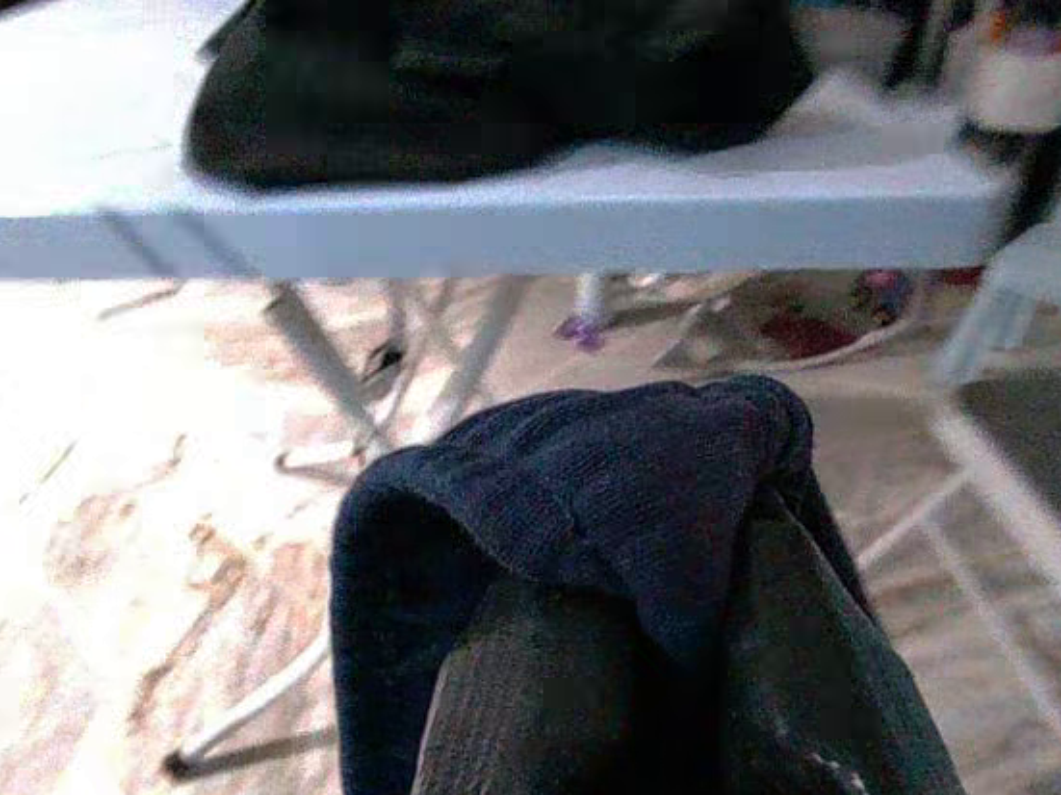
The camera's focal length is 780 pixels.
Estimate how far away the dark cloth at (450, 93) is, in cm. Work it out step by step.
Physical span ≈ 33.4 cm
Edge pixels: (201, 93), (800, 93)
Span in the image = 800 − 201 = 599 px
Distance from the camera = focal length × physical span ÷ span in the image = 780 × 33.4 ÷ 599 = 43.5 cm
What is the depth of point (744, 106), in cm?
44.6
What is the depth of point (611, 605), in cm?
6.2
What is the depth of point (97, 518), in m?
1.254
